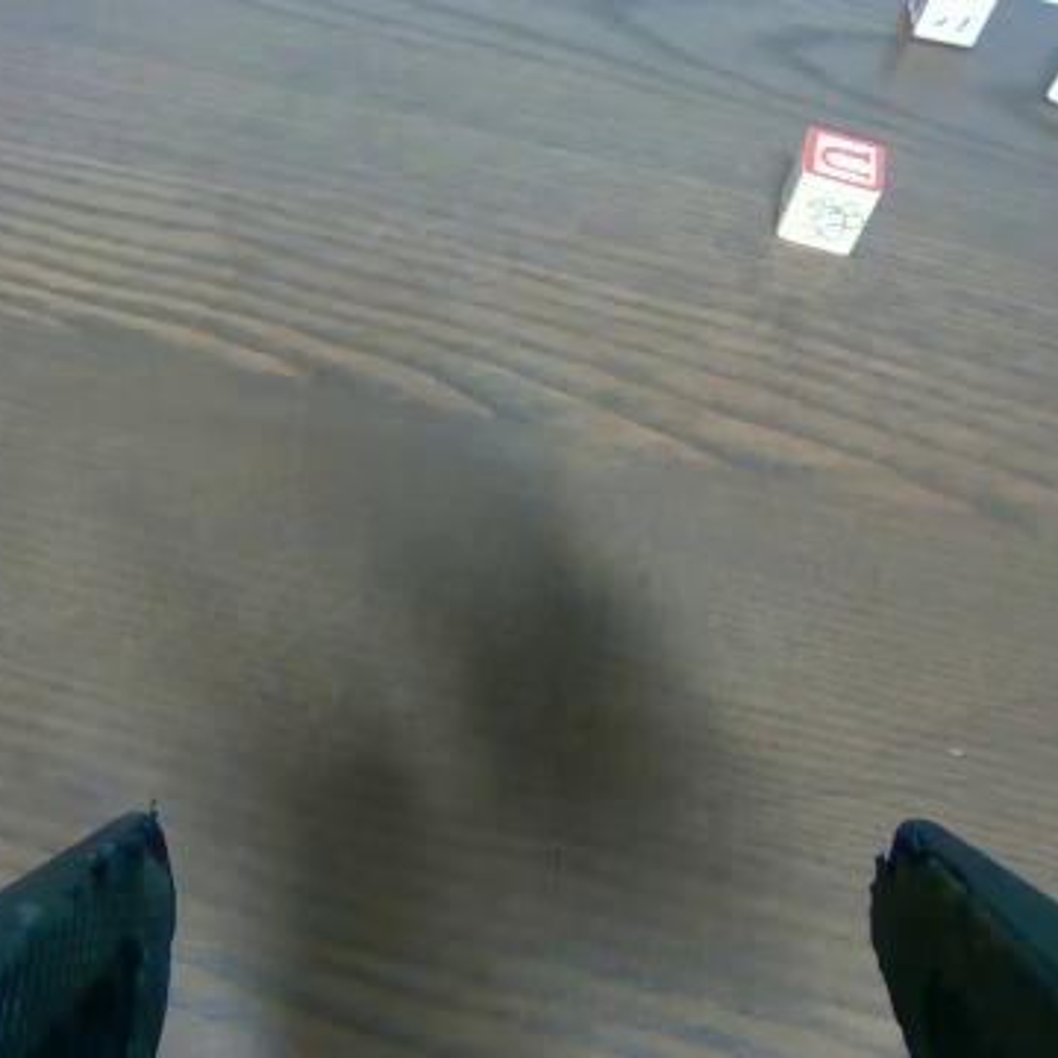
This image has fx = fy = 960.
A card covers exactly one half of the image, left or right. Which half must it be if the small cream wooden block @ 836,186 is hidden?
right
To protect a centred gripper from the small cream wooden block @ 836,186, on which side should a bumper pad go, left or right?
right
